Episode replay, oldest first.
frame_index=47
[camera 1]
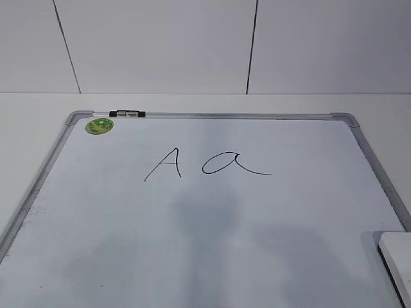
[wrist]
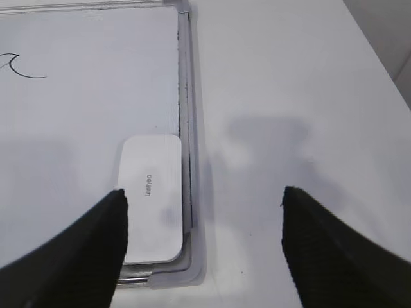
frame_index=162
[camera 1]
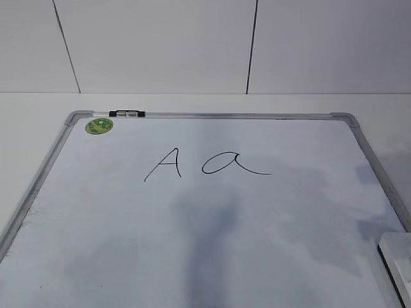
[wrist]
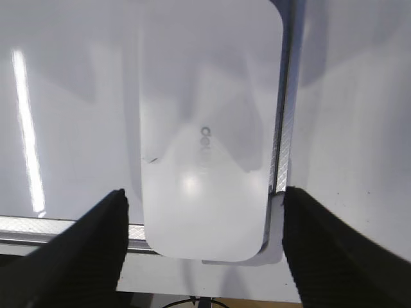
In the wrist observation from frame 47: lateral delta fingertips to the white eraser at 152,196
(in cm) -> 4.5 centimetres to the left.
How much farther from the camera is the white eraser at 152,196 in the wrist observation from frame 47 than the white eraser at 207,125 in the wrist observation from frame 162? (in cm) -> 14.4 centimetres.
